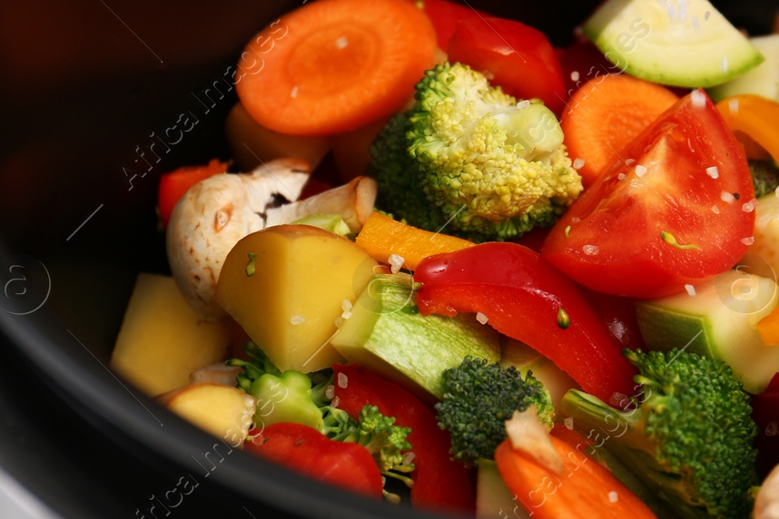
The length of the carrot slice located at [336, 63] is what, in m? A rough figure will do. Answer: Roughly 0.04 m at its longest.
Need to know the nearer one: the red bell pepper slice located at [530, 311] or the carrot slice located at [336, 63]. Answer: The red bell pepper slice sits closer.
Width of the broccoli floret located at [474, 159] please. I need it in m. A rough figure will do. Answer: About 0.04 m, judging by the image.
